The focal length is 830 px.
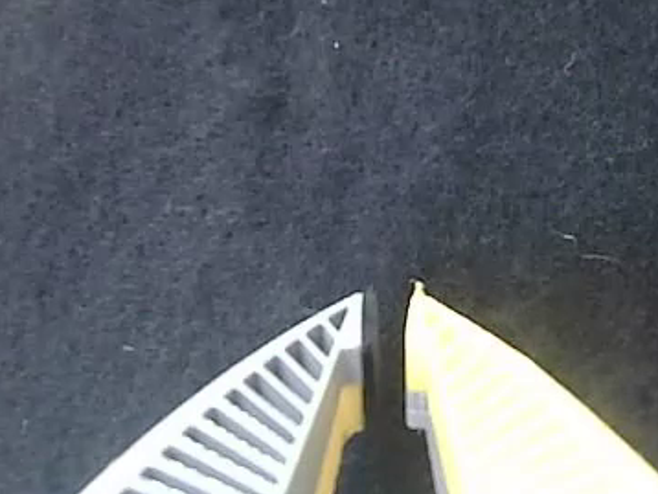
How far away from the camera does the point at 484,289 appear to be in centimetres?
14.5

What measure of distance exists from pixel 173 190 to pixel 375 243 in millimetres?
38

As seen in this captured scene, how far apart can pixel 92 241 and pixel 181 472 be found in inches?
2.76

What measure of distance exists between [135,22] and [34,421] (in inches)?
2.91

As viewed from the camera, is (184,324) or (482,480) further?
(184,324)

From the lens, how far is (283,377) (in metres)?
0.117

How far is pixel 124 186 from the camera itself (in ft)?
0.511

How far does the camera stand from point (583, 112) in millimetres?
143

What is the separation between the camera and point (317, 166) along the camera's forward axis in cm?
15.0

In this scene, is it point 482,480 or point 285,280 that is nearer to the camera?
point 482,480

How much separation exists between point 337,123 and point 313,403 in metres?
0.059

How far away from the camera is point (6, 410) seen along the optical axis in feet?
0.519

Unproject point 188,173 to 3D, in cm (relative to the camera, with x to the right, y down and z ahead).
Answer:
(-2.5, -1.3, 15.4)

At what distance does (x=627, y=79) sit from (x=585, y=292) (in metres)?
0.038

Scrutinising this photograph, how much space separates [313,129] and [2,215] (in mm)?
59

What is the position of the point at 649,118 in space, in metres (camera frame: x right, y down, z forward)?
(0.056, -0.022, 0.141)

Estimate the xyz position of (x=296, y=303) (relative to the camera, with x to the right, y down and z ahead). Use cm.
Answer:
(-0.6, 1.0, 15.1)

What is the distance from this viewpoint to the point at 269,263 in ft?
0.497

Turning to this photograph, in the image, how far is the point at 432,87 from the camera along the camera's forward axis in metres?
0.148

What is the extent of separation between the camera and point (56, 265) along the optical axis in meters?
0.157
